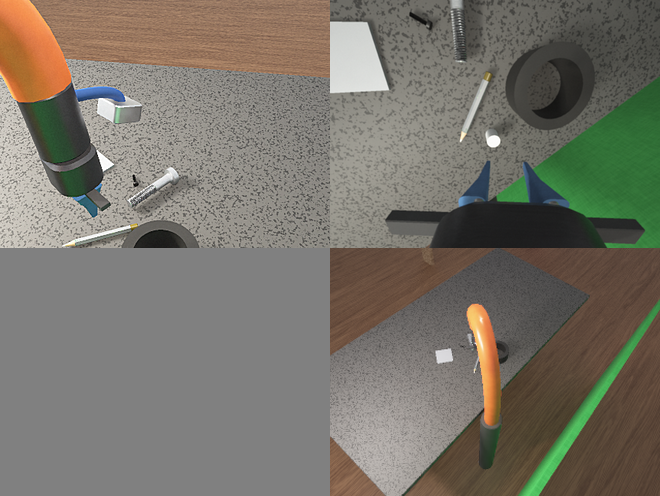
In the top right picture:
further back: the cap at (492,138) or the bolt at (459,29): cap
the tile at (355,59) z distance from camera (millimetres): 161
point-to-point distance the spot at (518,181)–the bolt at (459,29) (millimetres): 707
